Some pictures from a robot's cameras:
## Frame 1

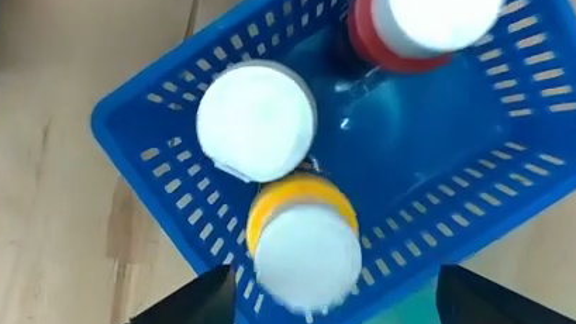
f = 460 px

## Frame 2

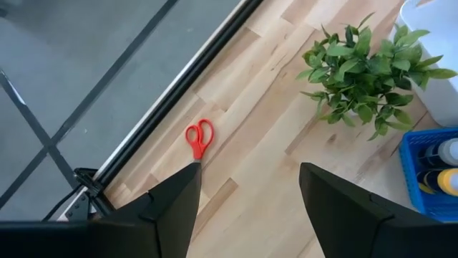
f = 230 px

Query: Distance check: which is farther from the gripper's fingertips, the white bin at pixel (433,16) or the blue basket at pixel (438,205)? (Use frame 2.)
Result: white bin
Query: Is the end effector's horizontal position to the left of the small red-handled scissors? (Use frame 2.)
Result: No
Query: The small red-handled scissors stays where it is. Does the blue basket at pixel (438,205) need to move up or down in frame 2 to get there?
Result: up
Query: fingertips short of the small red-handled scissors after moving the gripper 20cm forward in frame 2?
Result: Yes
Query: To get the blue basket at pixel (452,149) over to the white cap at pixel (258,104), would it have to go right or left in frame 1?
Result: left
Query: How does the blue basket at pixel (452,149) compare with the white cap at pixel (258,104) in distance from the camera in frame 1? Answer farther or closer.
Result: farther
